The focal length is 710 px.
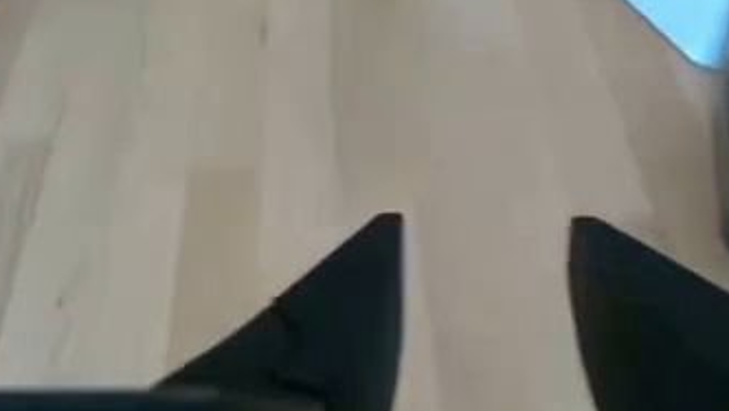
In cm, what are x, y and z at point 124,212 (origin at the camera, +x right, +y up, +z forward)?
(-14.7, -0.3, 45.6)

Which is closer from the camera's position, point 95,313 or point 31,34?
point 95,313

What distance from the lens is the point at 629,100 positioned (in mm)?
460

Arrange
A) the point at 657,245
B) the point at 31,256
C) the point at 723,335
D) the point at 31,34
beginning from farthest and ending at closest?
1. the point at 31,34
2. the point at 31,256
3. the point at 657,245
4. the point at 723,335

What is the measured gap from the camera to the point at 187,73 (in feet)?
1.708

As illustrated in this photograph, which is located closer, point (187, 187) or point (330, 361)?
point (330, 361)

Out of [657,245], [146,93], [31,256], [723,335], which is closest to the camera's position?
[723,335]

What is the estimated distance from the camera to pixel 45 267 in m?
0.440

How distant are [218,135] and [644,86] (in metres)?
0.289

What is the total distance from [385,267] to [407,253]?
32.5 centimetres

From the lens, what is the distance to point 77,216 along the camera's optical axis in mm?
458

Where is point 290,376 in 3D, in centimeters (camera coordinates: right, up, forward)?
(-0.6, -1.4, 6.4)

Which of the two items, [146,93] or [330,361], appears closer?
[330,361]

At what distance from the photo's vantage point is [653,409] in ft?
0.268

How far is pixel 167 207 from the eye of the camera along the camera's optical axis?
1.492ft

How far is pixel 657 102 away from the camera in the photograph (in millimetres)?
456

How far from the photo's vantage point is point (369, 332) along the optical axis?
0.088m

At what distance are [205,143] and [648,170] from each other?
28.5 cm

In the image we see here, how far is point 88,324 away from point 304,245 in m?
0.124

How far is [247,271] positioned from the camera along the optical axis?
1.387 feet

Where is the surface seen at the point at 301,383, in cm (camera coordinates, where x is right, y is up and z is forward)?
(-0.5, -1.5, 6.3)

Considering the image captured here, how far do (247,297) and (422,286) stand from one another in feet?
0.322

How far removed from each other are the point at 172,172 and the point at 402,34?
0.623 ft
